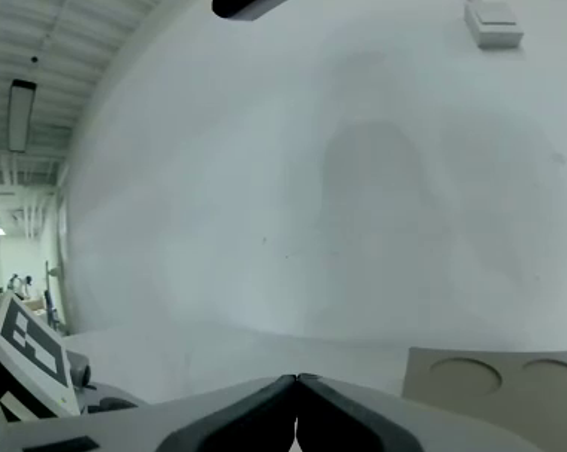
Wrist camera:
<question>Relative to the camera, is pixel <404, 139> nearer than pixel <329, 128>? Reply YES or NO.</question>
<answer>YES.</answer>
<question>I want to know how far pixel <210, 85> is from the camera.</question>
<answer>Approx. 588 mm.</answer>
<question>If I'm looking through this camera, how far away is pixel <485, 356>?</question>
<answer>Approx. 188 mm.</answer>
